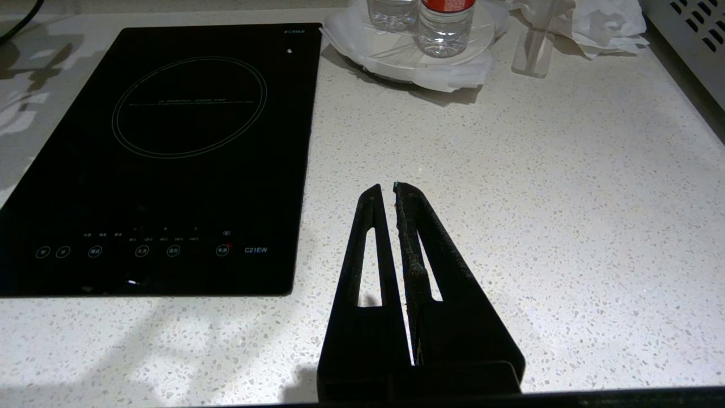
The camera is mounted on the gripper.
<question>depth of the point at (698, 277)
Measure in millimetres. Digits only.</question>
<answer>322</answer>
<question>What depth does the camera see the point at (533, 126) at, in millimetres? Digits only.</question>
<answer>431</answer>
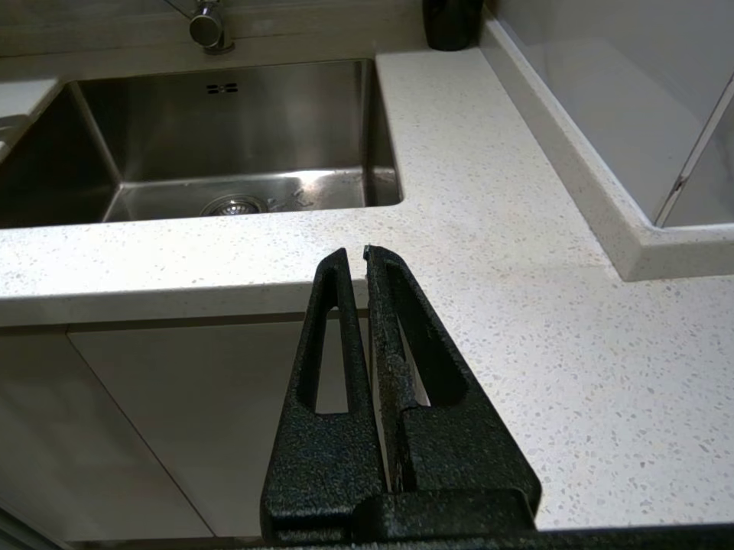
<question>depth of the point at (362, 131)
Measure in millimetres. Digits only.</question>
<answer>852</answer>
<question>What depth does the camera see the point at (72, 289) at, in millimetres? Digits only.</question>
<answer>419</answer>
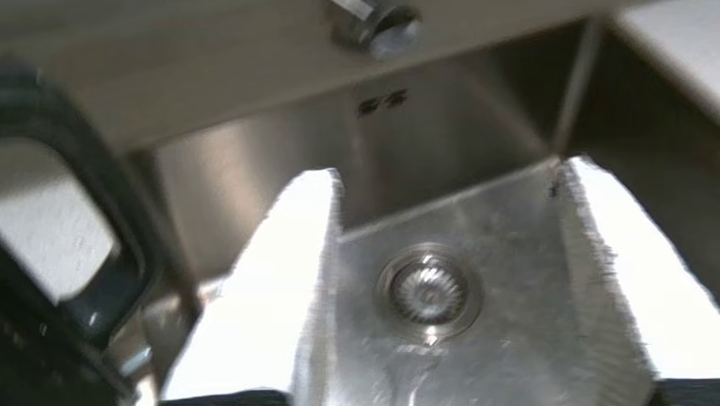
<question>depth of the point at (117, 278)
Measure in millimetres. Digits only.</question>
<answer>292</answer>
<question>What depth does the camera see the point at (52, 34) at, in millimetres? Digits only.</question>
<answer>519</answer>
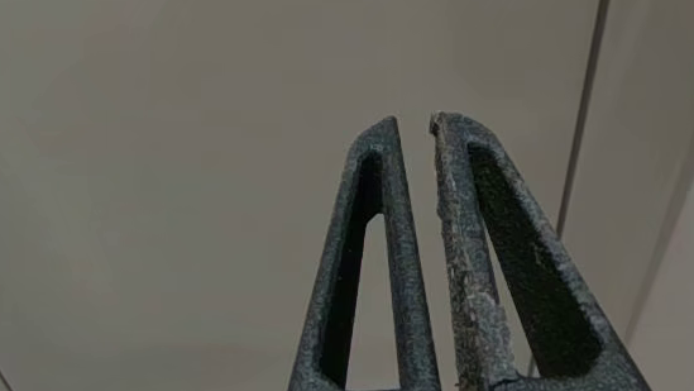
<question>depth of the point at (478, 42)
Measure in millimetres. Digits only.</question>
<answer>316</answer>
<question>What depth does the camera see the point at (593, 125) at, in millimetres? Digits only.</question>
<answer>349</answer>
